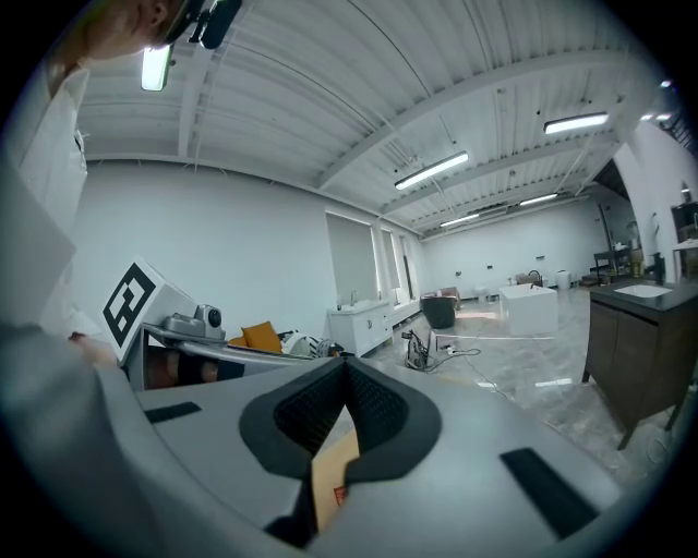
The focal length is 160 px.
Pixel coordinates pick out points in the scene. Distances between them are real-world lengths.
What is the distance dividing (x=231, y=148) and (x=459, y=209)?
184.06 inches

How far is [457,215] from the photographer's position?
3664mm

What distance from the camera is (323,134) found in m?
1.511

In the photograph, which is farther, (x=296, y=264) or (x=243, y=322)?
(x=296, y=264)

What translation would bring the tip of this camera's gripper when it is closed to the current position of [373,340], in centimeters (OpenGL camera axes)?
(38.7, -86.9, -208.8)

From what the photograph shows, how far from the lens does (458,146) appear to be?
167.5 cm

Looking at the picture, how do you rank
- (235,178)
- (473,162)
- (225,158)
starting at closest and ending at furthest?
(225,158), (235,178), (473,162)

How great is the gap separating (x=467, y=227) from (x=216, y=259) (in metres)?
5.417

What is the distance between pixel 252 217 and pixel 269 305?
1.077 m

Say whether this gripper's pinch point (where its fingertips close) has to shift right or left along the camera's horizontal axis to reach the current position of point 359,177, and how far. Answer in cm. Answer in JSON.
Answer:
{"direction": "right", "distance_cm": 21.2}

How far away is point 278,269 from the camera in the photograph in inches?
75.26

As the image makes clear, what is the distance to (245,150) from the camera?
4.861ft

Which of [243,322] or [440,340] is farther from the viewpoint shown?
[440,340]

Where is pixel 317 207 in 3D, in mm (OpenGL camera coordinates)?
(-454, 1075, -2494)

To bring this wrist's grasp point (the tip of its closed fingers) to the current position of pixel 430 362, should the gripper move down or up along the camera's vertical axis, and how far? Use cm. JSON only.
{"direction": "down", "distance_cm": 90.4}

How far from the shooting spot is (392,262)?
13.122ft

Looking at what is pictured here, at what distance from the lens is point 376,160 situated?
2029 mm

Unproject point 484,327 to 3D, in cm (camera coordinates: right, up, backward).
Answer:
(227.8, -86.8, -216.9)

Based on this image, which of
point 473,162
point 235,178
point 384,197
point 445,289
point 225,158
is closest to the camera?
point 225,158

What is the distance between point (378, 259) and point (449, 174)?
2.165 metres

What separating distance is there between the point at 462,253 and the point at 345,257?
3627mm

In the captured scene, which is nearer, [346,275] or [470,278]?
[346,275]

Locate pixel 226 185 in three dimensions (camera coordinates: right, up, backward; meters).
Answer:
(-1.434, 1.066, -1.563)

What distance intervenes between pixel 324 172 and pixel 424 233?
3807 mm

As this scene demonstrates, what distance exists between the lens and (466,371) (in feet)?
4.227

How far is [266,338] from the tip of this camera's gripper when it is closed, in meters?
1.741

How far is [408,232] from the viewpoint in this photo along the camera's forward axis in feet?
15.366
